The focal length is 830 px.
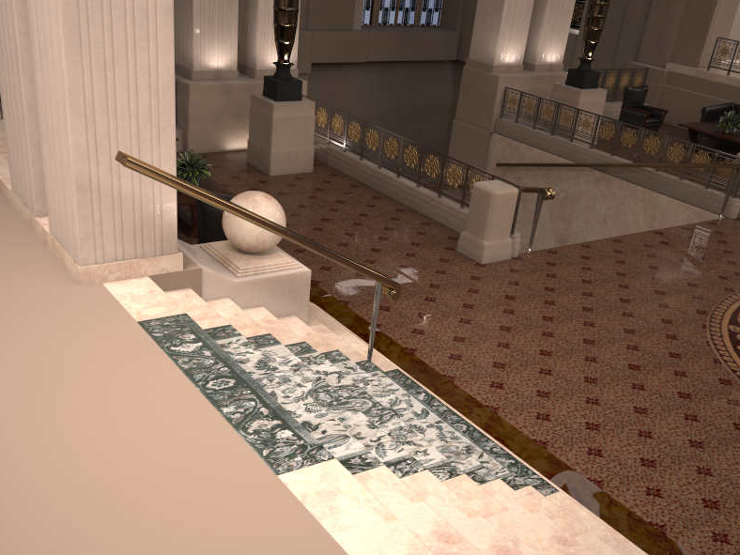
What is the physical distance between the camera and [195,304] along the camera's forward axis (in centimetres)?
578

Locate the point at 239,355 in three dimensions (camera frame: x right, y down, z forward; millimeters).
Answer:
(-817, 486, 5159)

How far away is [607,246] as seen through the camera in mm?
10451

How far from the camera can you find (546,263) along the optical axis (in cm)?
968

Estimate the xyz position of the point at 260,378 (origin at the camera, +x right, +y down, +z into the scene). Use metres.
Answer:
(-0.66, 0.60, 4.91)

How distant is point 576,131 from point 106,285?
11168 millimetres

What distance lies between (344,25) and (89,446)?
18770mm

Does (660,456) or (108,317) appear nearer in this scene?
(108,317)

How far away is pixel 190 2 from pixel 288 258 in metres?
6.80

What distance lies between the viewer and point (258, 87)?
12.8 meters

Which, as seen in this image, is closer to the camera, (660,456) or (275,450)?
(275,450)

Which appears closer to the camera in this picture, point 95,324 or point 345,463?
point 345,463

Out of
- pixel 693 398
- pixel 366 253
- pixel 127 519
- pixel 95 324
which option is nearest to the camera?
pixel 127 519

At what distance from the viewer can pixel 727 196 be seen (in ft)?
38.9

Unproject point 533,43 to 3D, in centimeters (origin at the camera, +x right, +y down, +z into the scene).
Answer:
(299, -422, 1615)

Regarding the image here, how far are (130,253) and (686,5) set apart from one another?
609 inches

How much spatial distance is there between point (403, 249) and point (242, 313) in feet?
12.8

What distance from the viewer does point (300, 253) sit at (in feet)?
30.2

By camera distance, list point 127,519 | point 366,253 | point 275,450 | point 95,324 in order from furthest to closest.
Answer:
point 366,253, point 95,324, point 275,450, point 127,519

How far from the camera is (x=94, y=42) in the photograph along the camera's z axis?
5.11 metres

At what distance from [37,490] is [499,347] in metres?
4.82

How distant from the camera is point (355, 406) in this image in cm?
521

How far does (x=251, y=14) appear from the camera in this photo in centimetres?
1283
